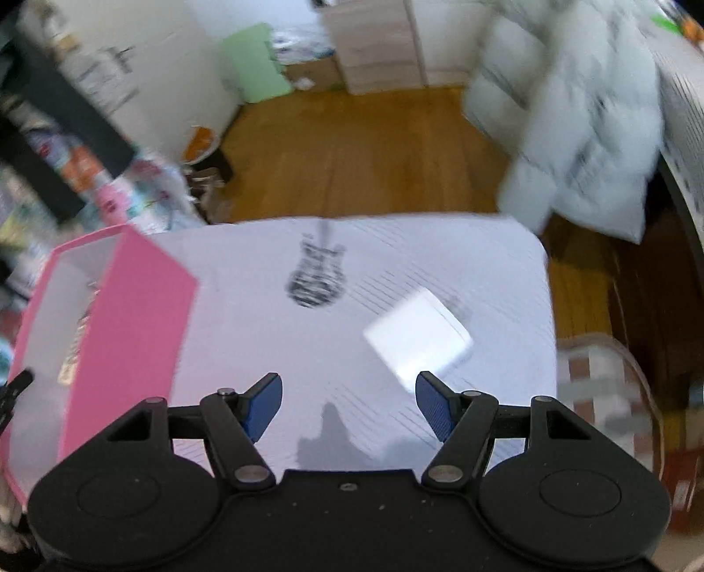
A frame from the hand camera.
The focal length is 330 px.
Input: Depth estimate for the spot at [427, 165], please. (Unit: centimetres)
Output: ~128.5 cm
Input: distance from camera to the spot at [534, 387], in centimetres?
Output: ~19.2 cm
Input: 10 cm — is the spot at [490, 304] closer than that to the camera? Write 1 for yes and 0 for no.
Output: 0
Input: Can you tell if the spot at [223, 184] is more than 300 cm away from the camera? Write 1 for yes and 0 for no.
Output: 0
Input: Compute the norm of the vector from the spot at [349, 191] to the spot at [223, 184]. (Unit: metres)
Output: ~0.727 m
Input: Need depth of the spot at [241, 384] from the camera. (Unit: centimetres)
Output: ~25.5 cm
